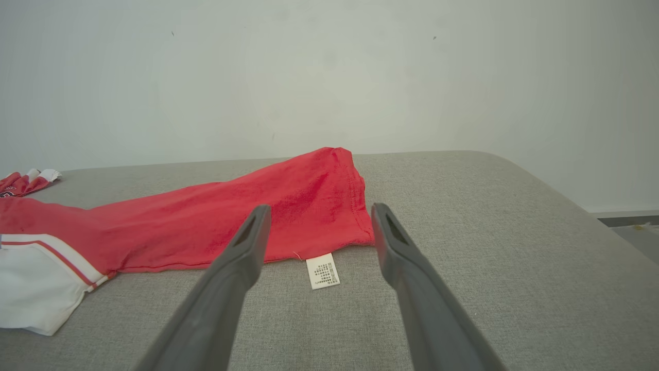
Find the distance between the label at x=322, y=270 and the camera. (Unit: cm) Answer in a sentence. Along the camera's viewing axis, the label at x=322, y=270 is 24.0 cm out.
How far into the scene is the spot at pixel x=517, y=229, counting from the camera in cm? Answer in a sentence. The spot at pixel x=517, y=229 is at a depth of 27.8 cm.
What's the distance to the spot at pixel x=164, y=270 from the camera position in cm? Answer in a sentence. From the look of it, the spot at pixel x=164, y=270 is 24.9 cm from the camera.
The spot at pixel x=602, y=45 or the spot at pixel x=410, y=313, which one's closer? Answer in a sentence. Checking the spot at pixel x=410, y=313 against the spot at pixel x=602, y=45, the one with less depth is the spot at pixel x=410, y=313.
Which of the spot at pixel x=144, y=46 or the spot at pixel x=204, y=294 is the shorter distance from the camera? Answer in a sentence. Checking the spot at pixel x=144, y=46 against the spot at pixel x=204, y=294, the one with less depth is the spot at pixel x=204, y=294.
